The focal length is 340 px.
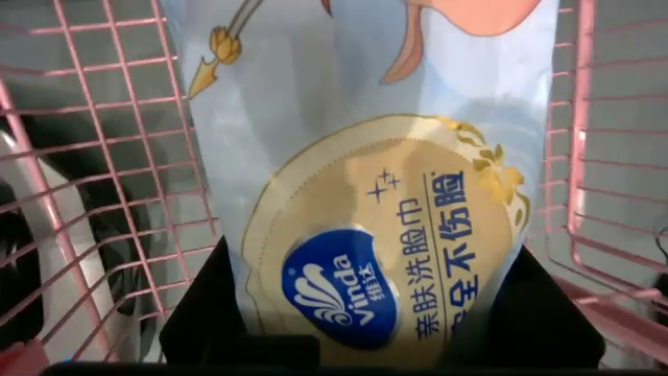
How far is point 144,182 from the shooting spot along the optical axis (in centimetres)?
77.1

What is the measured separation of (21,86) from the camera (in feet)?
2.224

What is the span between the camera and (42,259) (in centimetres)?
57.9
